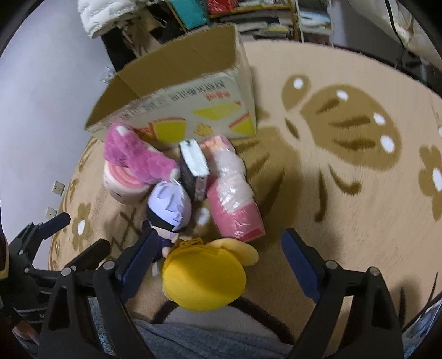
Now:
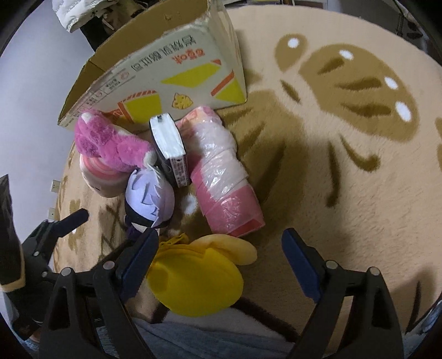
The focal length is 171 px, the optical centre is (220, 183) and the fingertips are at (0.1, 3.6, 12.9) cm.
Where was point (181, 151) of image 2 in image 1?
[206, 171]
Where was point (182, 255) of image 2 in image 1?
[199, 253]
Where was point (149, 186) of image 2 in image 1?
[174, 196]
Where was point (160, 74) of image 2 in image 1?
[192, 106]
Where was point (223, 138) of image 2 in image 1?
[237, 164]
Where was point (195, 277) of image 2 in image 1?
[209, 270]
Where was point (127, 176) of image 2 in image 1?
[150, 187]
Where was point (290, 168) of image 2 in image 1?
[287, 190]
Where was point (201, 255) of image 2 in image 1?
[215, 253]
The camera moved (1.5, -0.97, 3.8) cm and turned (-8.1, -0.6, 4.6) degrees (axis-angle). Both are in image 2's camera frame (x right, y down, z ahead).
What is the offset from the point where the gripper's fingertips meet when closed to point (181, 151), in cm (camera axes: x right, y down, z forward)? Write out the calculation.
Match in image 1: (206, 171)
Lens distortion: small
With the camera's turn undone = (206, 171) rotated by (8.1, 0.6, -4.6) degrees = (206, 147)
Shift in x = 206 - 181 = 25 px
Pixels from centre = 206 - 220 = -14 px
Depth = (focal length * move right - pixels from centre * move ahead) / shift = (171 * 1.5 - (-14) * 3.8) / 25 = (256.5 - (-53.2)) / 25 = 309.7 / 25 = 12.4 cm
Right of the camera = (x - centre x) * depth / focal length = (181 - 220) * 12.4 / 171 = -2.8 cm
Down from the camera = (y - centre y) * depth / focal length = (151 - 183) * 12.4 / 171 = -2.3 cm
From the fingertips = (right, down, depth) - fingertips = (-2.8, -2.3, 12.4) - (0.1, 3.6, 12.9) = (-2.9, -5.9, -0.5) cm
Would the fingertips close on that exact spot? no
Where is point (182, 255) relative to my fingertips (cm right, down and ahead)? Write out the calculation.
Match in image 1: (199, 253)
Lens distortion: small
With the camera's turn undone = (199, 253) rotated by (8.1, 0.6, -4.6) degrees = (206, 227)
Shift in y = 227 - 255 = -28 px
Pixels from centre = 227 - 183 = 44 px
Depth = (focal length * move down - pixels from centre * move ahead) / shift = (171 * (-0.97) - 44 * 3.8) / (-28) = (-165.87 - 167.2) / (-28) = -333.07 / (-28) = 11.9 cm
Right of the camera ~ -2.9 cm
Down from the camera ~ 5.5 cm
From the fingertips = (right, down, depth) - fingertips = (-2.9, 5.5, 11.9) - (0.1, 3.6, 12.9) = (-3.0, 1.9, -1.0) cm
Would the fingertips close on that exact spot? maybe
